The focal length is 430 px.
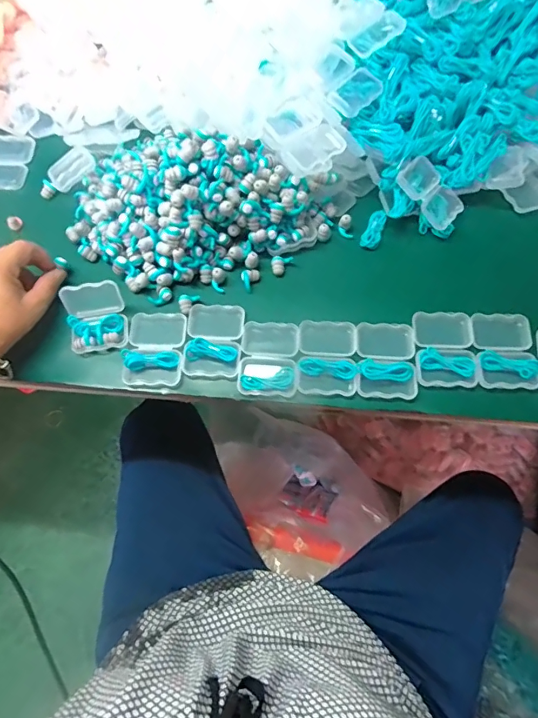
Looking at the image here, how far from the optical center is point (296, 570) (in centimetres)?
55.2

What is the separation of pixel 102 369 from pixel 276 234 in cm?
22.6

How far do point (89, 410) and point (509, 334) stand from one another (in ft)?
3.454

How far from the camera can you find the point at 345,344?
423mm

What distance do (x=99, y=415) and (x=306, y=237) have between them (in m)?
0.896

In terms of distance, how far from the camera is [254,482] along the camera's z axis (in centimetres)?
91.7

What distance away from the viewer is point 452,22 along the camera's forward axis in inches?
18.32

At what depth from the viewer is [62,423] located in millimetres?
1179

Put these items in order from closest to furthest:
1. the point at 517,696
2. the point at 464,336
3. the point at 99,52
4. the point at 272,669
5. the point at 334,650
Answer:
the point at 272,669, the point at 334,650, the point at 464,336, the point at 99,52, the point at 517,696

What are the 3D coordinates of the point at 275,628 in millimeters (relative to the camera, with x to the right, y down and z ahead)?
(5, 238, 379)

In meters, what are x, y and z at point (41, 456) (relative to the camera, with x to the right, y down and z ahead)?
(-0.616, 0.262, 1.162)

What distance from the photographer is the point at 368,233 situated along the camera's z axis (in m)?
0.472

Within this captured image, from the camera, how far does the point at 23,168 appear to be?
52.8 cm

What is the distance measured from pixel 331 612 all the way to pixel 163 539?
0.254 metres

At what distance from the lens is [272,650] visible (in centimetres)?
35.0

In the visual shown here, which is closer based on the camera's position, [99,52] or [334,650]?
[334,650]

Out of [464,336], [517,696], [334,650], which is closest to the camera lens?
[334,650]

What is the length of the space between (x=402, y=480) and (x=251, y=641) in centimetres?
70.7

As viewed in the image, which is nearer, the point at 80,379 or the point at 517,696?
the point at 80,379

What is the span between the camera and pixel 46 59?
56.3 centimetres

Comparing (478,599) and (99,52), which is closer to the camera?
(478,599)

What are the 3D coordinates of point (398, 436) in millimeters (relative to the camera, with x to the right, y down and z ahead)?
(295, 176, 980)

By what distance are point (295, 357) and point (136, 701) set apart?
0.941ft
